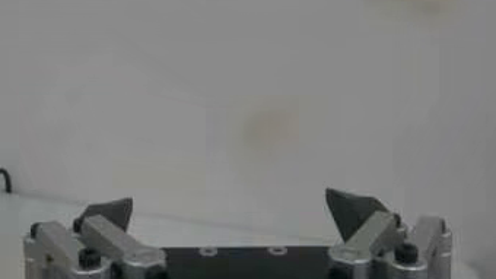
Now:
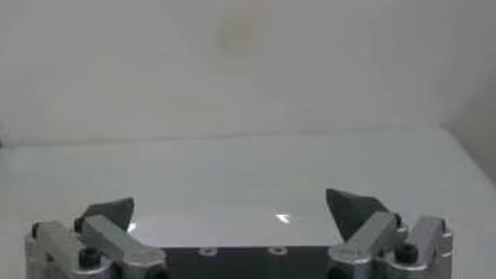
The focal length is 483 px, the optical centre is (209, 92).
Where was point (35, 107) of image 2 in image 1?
[53, 162]
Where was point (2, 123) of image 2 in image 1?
[15, 172]
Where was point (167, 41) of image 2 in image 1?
[194, 124]
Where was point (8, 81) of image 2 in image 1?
[31, 131]
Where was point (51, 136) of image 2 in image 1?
[64, 193]
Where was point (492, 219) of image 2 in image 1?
out of view
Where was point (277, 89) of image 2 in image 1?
[299, 192]
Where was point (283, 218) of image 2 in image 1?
out of view
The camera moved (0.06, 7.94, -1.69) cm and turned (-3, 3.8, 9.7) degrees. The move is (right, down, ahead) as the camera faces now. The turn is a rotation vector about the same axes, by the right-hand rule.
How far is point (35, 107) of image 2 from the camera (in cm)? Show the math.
Match in image 1: (53, 162)
Lens distortion: small
Corrected for the turn = (53, 162) rotated by (3, -3.8, -9.7) degrees = (31, 166)
Disparity in y = 166 − 107 = 59 px
Pixels from centre = 166 − 92 = 74 px
Depth = (focal length × move down − pixels from centre × move ahead) ÷ disparity = (483 × 7.94 − 74 × (-1.69)) ÷ 59 = (3835.02 − (-125.06)) ÷ 59 = 3960.08 ÷ 59 = 67.1 cm
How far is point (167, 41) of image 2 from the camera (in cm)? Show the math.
Match in image 1: (194, 124)
Lens distortion: small
Corrected for the turn = (194, 124) rotated by (3, -3.8, -9.7) degrees = (166, 104)
Disparity in y = 104 − 41 = 63 px
Pixels from centre = 104 − 92 = 12 px
Depth = (focal length × move down − pixels from centre × move ahead) ÷ disparity = (483 × 7.94 − 12 × (-1.69)) ÷ 63 = (3835.02 − (-20.28)) ÷ 63 = 3855.3 ÷ 63 = 61.2 cm
